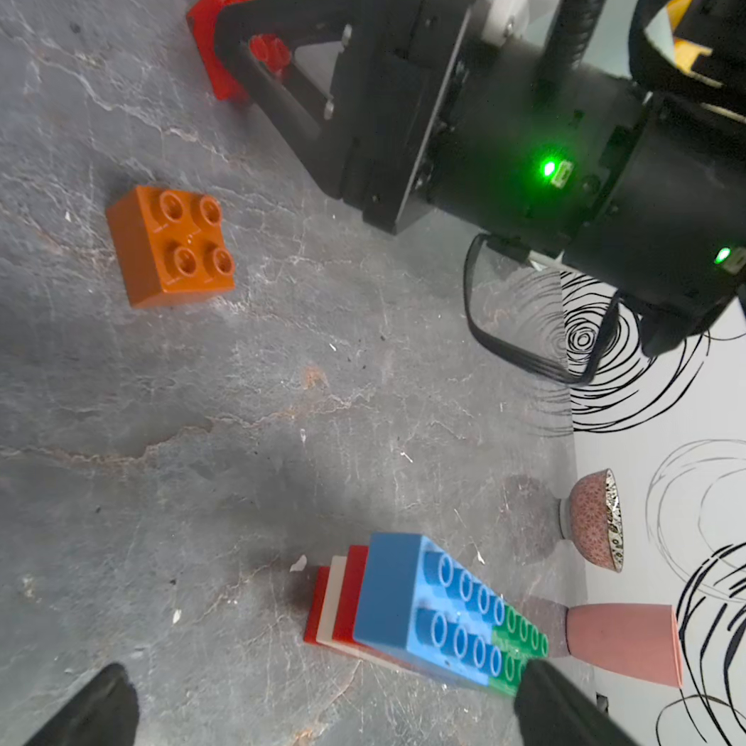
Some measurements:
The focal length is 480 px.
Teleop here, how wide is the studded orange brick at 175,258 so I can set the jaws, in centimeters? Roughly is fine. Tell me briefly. The real-world width of the studded orange brick at 175,258 is close to 4 centimeters.
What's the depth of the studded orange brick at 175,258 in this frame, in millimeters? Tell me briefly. Along the camera's viewing axis, the studded orange brick at 175,258 is 150 millimeters out.
